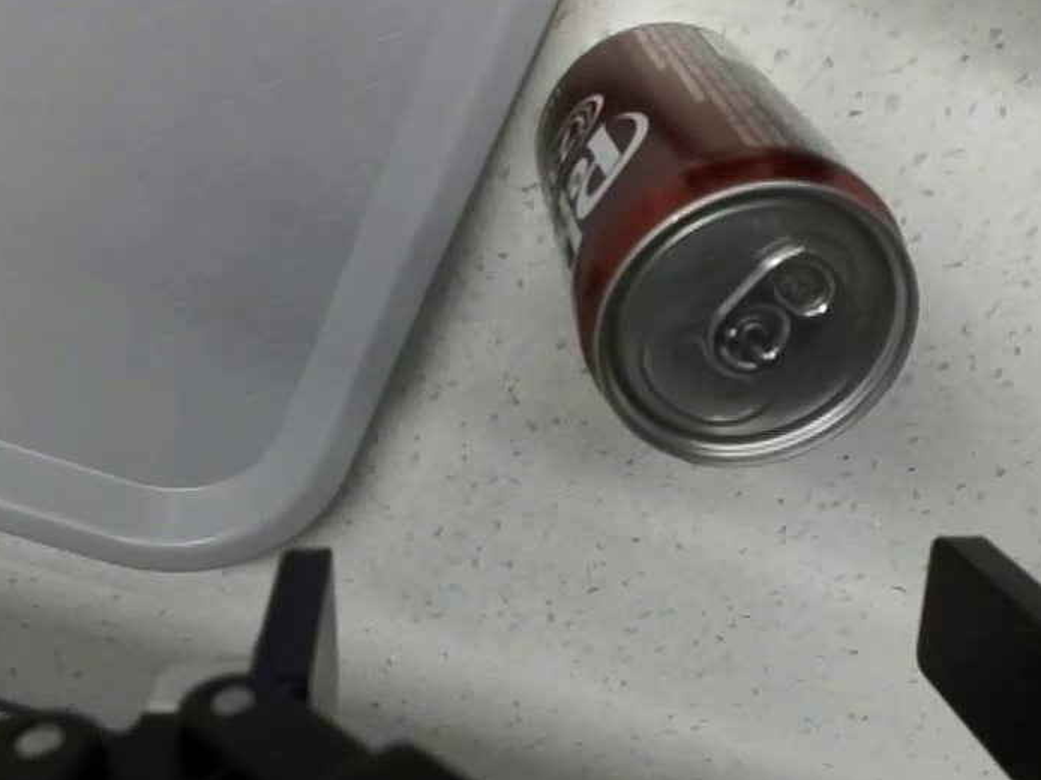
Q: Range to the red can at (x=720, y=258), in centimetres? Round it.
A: 18
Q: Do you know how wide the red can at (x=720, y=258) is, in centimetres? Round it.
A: 5
